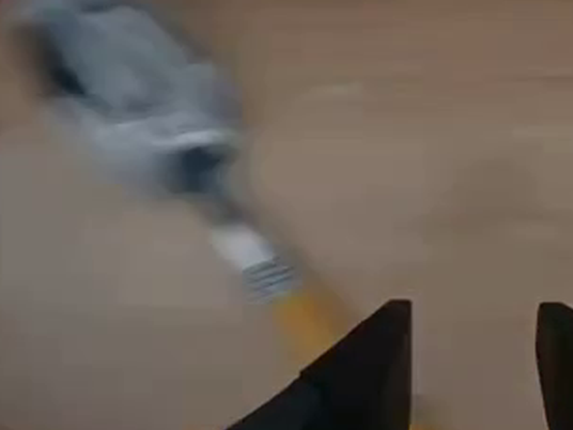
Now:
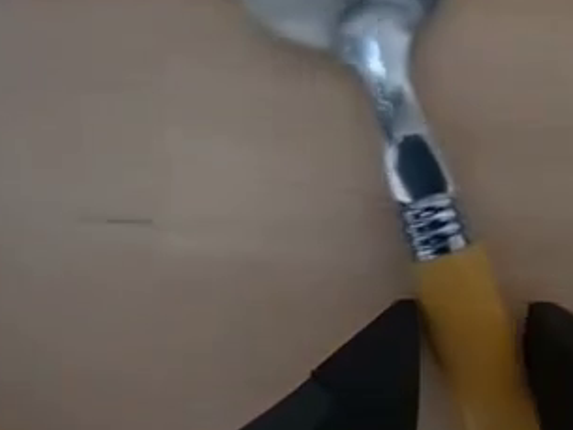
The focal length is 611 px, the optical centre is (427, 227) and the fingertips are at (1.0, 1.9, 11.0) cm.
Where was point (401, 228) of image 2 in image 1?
[243, 286]
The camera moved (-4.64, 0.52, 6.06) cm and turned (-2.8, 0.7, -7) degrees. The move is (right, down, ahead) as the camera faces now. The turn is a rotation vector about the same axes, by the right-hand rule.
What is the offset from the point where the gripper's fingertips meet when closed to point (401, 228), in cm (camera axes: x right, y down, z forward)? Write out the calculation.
In image 1: (243, 286)
Lens distortion: small
Corrected for the turn = (243, 286) rotated by (2.8, -0.7, 7) degrees = (231, 233)
Parallax in x = 231 − 401 = -170 px
Pixels from centre = 231 − 427 = -196 px
Depth = (focal length × move right − pixels from centre × move ahead) ÷ parallax = (611 × (-4.64) − (-196) × 6.06) ÷ (-170) = (-2835.04 − (-1187.76)) ÷ (-170) = -1647.28 ÷ (-170) = 9.7 cm
Right of the camera = (x − centre x) × depth ÷ focal length = (401 − 427) × 9.7 ÷ 611 = -0.4 cm
Down from the camera = (y − centre y) × depth ÷ focal length = (228 − 227) × 9.7 ÷ 611 = 0.0 cm
Offset = (right, down, depth) − fingertips = (-0.4, 0.0, 9.7) − (1.0, 1.9, 11.0) = (-1.4, -1.9, -1.3) cm
Is that point where the fingertips would close? no
